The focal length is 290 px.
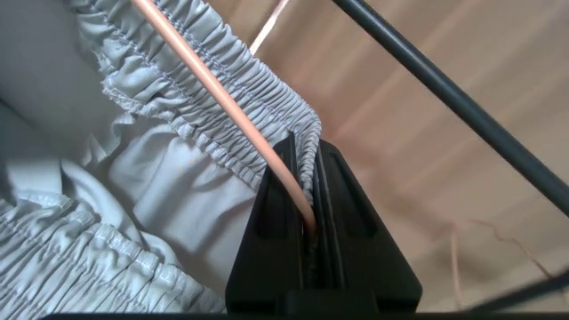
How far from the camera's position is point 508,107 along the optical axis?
52.1 cm

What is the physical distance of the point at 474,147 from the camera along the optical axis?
575mm

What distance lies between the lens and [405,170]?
651 mm

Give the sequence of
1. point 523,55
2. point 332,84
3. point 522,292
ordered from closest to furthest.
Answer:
point 522,292, point 523,55, point 332,84

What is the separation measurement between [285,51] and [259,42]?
0.218ft

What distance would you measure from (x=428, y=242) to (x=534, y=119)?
0.333 meters

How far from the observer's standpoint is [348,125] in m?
0.666

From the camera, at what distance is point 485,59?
507 mm

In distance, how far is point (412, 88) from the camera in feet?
1.916

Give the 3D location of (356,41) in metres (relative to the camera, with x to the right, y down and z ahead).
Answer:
(0.146, -0.247, 0.594)

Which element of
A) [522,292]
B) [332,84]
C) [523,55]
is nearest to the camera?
[522,292]

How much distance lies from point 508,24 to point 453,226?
1.335ft

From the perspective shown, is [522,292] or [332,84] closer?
[522,292]

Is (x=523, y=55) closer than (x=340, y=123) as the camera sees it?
Yes

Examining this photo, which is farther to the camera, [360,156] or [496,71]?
[360,156]

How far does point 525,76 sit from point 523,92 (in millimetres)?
26

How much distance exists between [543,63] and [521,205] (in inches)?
10.65

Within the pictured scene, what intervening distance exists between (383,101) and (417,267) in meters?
0.415

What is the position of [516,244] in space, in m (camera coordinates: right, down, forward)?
(0.483, 0.172, 0.601)

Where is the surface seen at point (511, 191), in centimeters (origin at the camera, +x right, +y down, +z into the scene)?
(44.9, 6.0, 57.1)

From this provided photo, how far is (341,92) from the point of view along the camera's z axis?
2.112ft

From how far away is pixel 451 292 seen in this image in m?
0.701

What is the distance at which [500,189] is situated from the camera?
579mm
